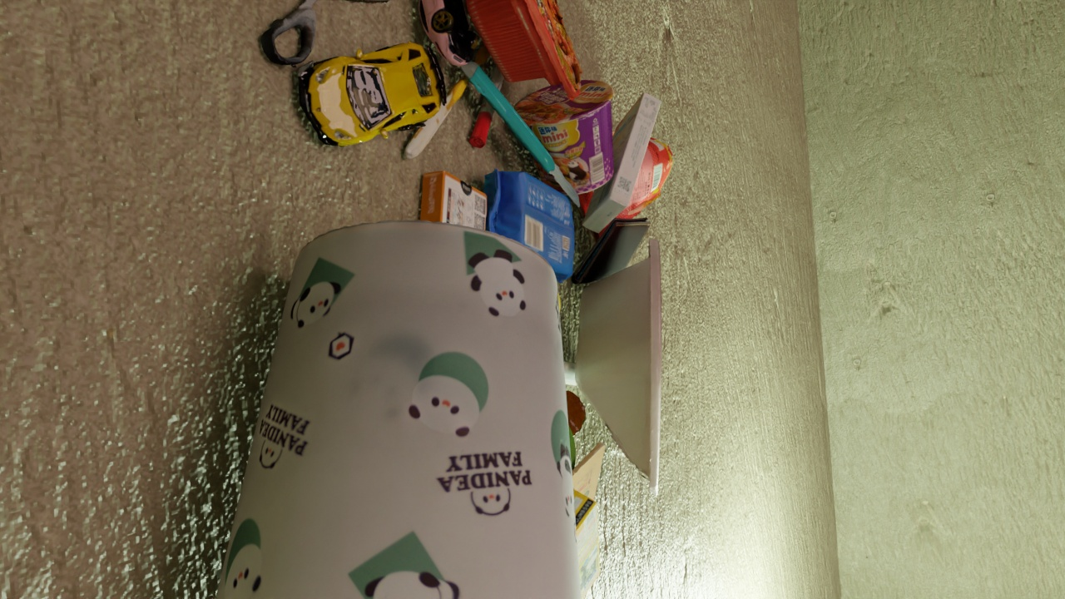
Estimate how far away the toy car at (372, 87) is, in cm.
61.4
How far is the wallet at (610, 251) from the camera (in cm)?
97.1
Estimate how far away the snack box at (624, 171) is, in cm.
91.5
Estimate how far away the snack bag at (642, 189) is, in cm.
101.4
